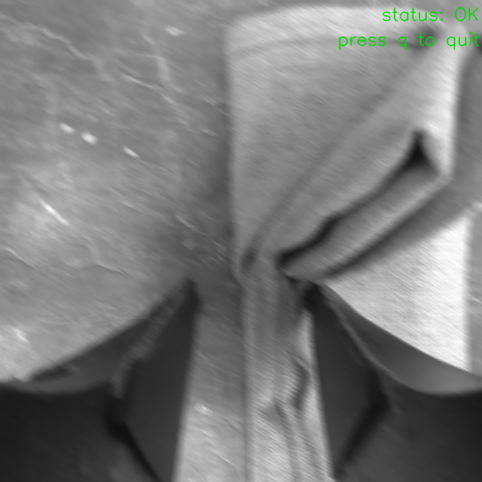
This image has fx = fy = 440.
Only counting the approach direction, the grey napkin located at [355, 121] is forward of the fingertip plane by 3cm.
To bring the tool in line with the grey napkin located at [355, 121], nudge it right.
